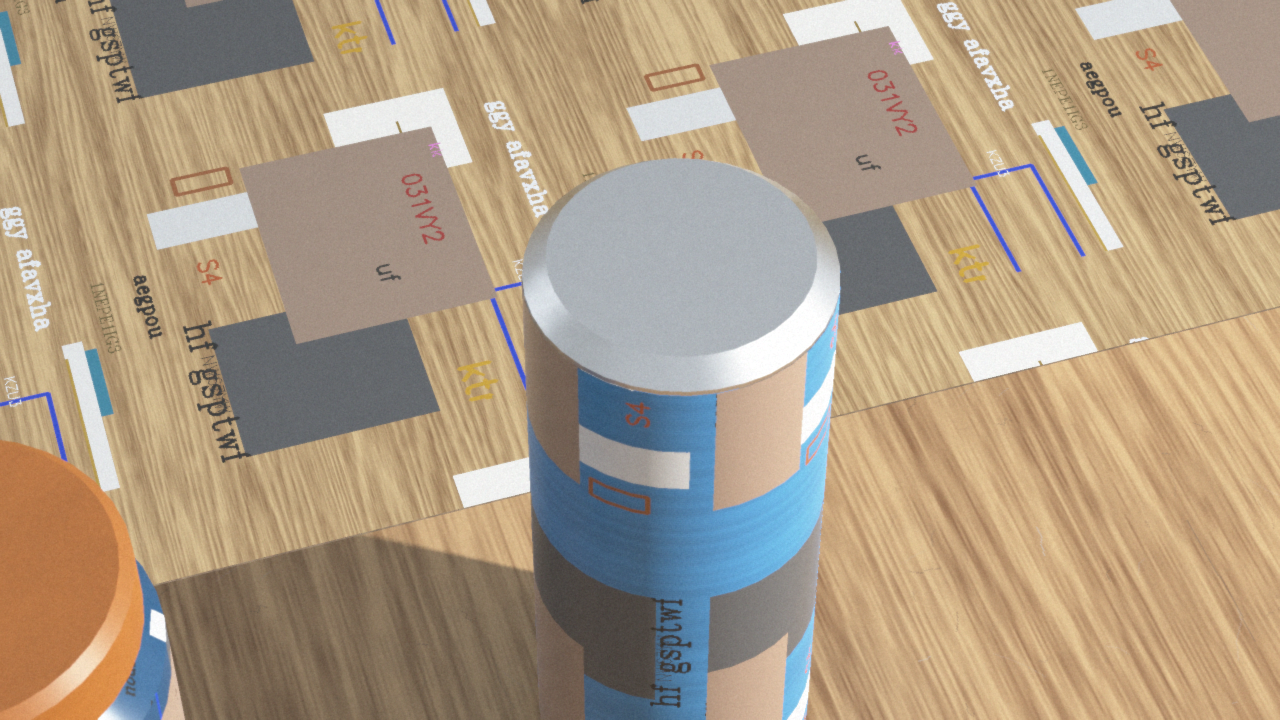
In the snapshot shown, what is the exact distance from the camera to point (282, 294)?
5.239 ft

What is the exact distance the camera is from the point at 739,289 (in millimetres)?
480

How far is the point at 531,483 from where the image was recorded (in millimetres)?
522

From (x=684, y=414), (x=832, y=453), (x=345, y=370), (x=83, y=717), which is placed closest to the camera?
(x=83, y=717)

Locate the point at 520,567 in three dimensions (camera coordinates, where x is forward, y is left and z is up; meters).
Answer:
(0.610, 0.025, -0.043)

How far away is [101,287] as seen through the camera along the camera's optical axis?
160.0 centimetres

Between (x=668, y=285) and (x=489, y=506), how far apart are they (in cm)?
15.1

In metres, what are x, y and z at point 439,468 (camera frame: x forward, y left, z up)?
(1.517, 0.104, -0.056)

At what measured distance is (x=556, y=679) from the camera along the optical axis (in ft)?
1.810

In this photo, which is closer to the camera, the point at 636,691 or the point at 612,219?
the point at 612,219

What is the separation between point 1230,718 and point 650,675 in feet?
0.424

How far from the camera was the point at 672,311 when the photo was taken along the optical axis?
1.563 ft

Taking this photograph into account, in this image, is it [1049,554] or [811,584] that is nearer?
[811,584]

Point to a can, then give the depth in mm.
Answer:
[677,442], 480 mm

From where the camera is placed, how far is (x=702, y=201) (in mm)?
493

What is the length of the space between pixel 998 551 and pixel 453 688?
0.386 ft

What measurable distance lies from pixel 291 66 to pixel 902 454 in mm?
1133

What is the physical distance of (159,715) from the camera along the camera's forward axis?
1.456 ft
